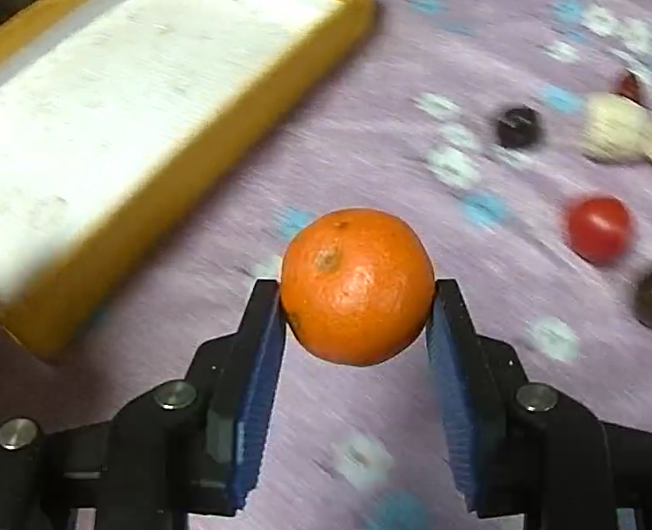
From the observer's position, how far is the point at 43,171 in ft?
0.907

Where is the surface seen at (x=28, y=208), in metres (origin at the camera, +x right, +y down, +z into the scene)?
(-0.163, -0.024, 0.260)

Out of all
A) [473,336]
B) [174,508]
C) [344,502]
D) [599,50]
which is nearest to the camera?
[174,508]

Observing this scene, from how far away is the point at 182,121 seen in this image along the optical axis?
0.958 ft

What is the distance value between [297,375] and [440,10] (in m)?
0.279

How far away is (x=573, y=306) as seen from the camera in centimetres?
19.8

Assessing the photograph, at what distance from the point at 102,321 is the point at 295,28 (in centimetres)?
23.8

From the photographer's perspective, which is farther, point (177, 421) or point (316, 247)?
point (316, 247)

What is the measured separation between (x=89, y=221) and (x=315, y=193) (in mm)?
115

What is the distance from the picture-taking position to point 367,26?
32.8 centimetres

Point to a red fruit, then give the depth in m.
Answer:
(598, 228), 0.195 m

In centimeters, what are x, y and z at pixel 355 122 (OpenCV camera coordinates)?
(1.6, -7.6, 28.0)

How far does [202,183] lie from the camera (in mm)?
249

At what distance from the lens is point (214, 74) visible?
31.6cm

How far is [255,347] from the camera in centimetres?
9.5

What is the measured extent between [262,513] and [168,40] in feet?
1.034

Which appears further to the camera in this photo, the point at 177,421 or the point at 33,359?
the point at 33,359

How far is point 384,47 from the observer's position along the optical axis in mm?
323
